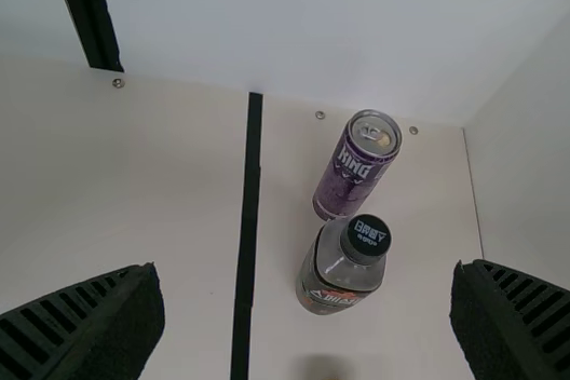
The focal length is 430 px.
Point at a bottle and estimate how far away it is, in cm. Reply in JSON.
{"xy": [342, 269], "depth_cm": 36.6}
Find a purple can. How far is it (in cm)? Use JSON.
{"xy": [369, 145], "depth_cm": 40.0}
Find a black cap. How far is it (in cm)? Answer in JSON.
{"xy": [366, 236], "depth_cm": 34.6}
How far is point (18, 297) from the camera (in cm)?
41.0
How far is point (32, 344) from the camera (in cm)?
7.6
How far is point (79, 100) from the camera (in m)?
0.499
